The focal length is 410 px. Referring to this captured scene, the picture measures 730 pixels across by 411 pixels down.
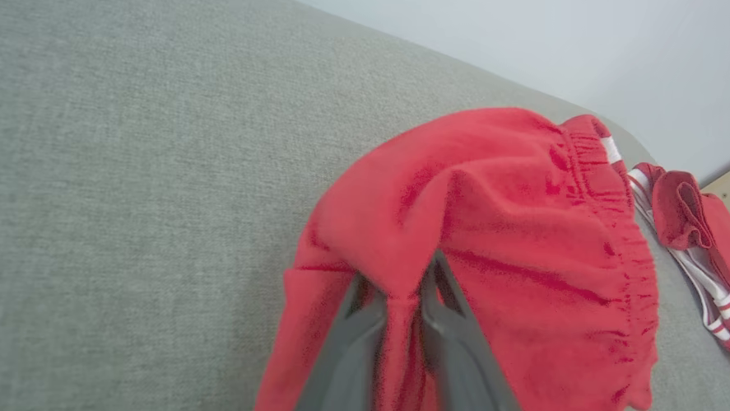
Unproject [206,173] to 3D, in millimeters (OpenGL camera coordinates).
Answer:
(-63, 13, -162)

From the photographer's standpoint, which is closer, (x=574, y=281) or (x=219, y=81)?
(x=574, y=281)

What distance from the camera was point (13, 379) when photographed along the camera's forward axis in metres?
0.100

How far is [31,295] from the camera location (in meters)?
0.111

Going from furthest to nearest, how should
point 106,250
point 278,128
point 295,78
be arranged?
point 295,78, point 278,128, point 106,250

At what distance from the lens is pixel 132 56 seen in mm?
182

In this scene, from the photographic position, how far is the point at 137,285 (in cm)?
12.6

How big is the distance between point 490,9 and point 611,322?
52.5 cm

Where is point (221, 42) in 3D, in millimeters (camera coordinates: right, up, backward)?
(-77, 88, -220)

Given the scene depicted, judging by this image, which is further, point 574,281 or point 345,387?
point 574,281

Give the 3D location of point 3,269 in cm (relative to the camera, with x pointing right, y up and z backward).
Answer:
(-10.1, -1.8, -11.1)

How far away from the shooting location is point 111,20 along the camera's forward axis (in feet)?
0.626

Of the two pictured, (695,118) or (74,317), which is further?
(695,118)

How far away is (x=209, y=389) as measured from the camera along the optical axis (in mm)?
119

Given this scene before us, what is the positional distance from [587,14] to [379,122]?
1.708ft

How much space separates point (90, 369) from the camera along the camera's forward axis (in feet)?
0.356

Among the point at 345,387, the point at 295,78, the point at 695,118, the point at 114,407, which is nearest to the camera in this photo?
the point at 345,387

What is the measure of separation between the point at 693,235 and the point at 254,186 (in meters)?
0.357

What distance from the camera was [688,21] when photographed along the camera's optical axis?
62.9 cm

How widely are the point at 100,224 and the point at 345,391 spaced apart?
10.9 cm

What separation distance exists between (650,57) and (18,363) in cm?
88.0

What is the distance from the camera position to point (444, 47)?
1.869 feet

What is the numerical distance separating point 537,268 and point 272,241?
97mm
